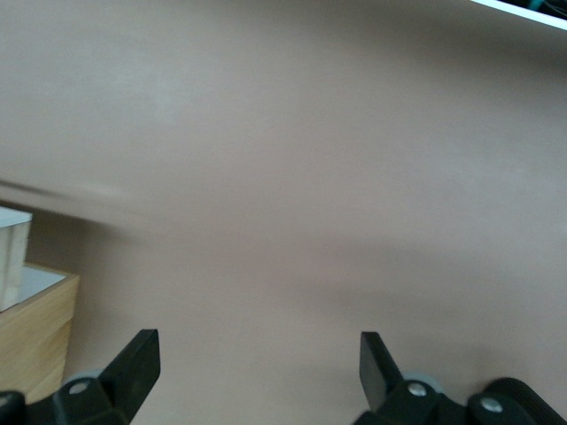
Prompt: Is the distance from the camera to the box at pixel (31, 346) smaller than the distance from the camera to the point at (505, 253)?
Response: yep

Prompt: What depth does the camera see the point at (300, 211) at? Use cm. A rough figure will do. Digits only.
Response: 53

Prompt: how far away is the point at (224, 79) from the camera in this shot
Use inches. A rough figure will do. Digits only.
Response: 20

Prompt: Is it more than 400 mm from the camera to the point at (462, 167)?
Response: yep

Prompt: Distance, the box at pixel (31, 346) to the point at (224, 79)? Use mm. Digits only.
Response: 461

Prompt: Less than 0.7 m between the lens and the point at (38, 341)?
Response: yep

